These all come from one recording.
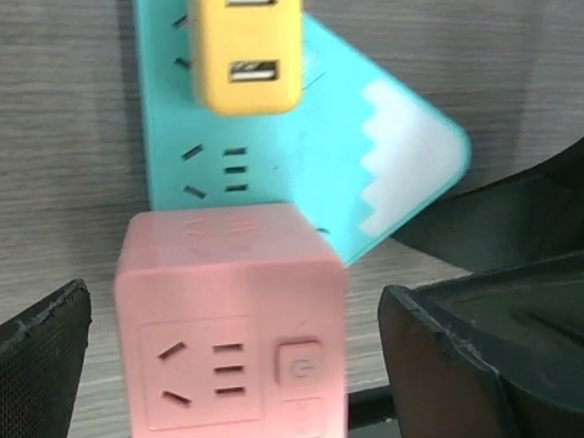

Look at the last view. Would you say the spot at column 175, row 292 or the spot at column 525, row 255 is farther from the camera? the spot at column 525, row 255
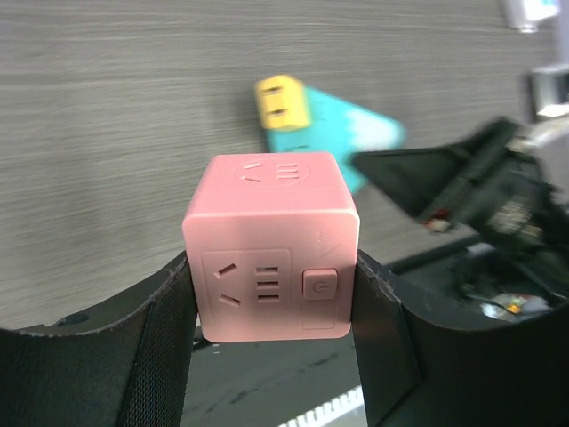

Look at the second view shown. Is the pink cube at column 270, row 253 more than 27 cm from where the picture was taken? no
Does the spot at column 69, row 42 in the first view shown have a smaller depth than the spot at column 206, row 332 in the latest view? no
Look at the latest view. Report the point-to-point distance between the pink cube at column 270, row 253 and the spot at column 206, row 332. 4.2 cm
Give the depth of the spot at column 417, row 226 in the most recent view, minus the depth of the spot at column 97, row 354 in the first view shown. 22.1 cm
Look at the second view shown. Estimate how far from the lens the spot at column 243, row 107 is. 34.1 cm
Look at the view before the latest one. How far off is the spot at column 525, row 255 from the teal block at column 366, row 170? 9.8 cm
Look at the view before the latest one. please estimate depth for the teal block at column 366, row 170 20.4 cm
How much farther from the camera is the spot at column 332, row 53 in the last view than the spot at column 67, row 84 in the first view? 19.4 cm
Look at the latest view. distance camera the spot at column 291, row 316 12.8 cm
